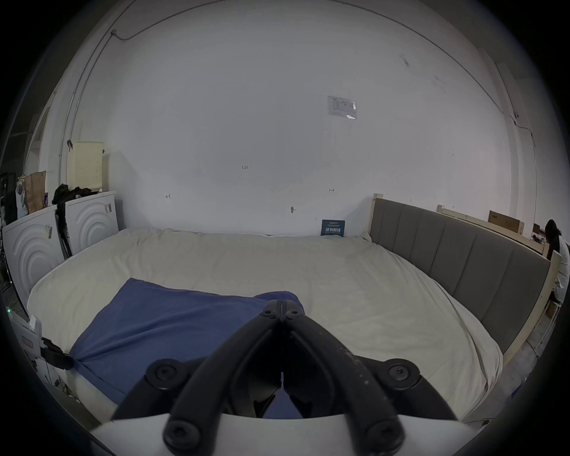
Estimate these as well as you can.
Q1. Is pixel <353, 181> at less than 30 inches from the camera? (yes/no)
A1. no

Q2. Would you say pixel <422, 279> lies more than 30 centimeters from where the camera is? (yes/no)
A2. yes

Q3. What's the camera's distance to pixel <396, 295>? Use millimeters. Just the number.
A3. 483

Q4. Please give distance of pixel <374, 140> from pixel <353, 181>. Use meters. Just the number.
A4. 0.379

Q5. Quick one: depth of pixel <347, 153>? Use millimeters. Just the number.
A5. 1074

